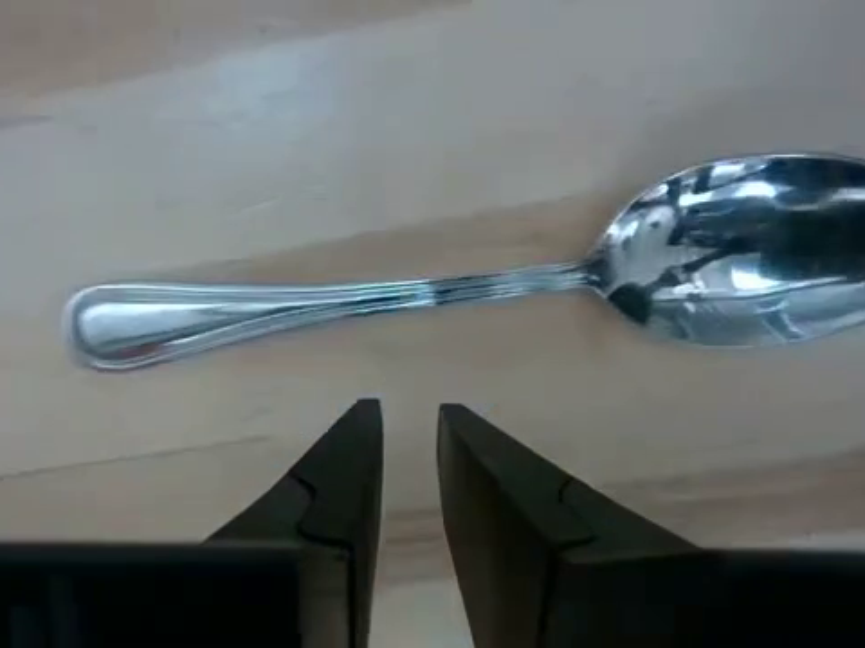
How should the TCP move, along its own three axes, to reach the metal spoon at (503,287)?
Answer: Right by 2.2 centimeters, then up by 1.8 centimeters, then forward by 3.0 centimeters
